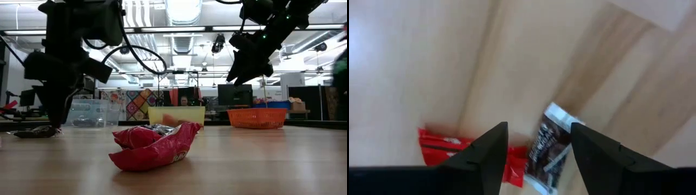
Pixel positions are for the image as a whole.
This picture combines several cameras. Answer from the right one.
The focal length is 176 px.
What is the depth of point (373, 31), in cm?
12.1
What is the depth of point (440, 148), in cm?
13.5
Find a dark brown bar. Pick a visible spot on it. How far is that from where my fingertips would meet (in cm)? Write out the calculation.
Where the fingertips would meet: pixel (540, 129), depth: about 11.0 cm
Dark brown bar: pixel (549, 154), depth: about 12.2 cm
Ahead = object depth - fingertip depth = 12.2 - 11.0 = 1.2 cm
Right of the fingertips: about 0.8 cm
Down from the fingertips: about 2.0 cm
Total distance = sqrt(ahead^2 + right^2 + down^2) = sqrt(1.2^2 + 0.8^2 + 2.0^2) = 2.5 cm
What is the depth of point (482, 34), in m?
0.112
